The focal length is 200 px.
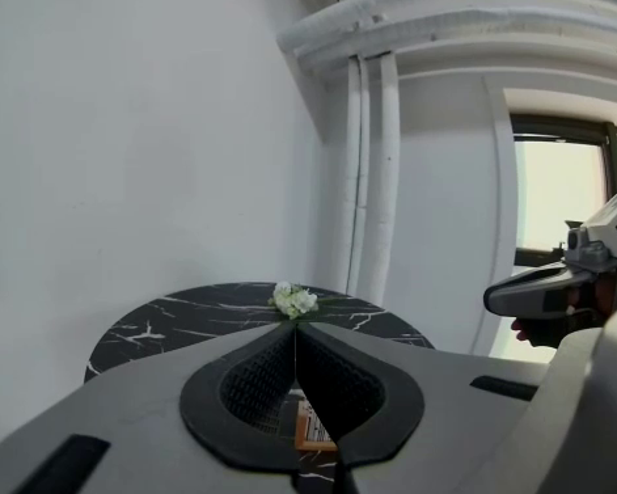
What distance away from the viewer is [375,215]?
0.913 m

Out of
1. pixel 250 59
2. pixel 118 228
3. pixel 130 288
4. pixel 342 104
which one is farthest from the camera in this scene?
pixel 342 104

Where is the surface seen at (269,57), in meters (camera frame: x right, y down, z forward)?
(-0.176, -0.947, 0.721)

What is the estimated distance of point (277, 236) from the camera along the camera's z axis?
986mm

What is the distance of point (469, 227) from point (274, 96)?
116.4 centimetres

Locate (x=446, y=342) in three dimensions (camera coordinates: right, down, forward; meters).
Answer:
(0.743, 0.523, 0.927)

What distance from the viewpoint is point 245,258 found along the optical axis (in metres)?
0.834

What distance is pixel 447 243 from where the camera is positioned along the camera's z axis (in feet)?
2.985

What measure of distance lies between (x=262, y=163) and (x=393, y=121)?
662 mm

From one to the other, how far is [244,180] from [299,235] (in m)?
0.482

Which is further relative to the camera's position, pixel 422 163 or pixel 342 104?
pixel 342 104

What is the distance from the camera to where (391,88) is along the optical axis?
2.583 feet

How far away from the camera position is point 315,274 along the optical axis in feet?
4.143

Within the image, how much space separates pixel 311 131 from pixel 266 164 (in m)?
0.463

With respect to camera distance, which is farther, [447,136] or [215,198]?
[447,136]

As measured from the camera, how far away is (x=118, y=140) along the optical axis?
35.5 centimetres

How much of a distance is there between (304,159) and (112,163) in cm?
93.3

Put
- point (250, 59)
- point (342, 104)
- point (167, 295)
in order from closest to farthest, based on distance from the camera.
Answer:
point (167, 295) → point (250, 59) → point (342, 104)

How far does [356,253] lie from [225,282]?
2.026 feet

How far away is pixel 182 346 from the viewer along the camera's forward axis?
0.346m

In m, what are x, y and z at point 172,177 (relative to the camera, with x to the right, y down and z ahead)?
(-0.430, -0.216, 0.517)

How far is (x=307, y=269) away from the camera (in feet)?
4.145

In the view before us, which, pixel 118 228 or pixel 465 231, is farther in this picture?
pixel 465 231
